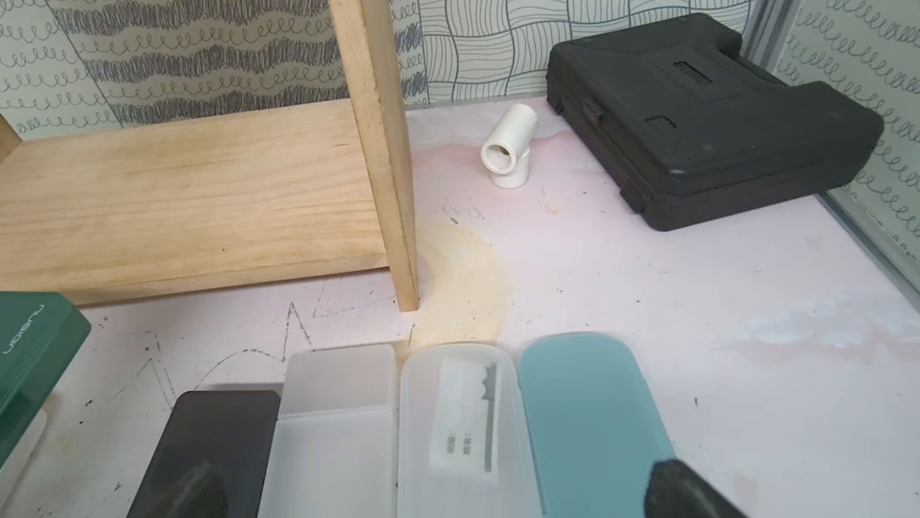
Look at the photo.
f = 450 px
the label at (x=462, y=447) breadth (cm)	3.7
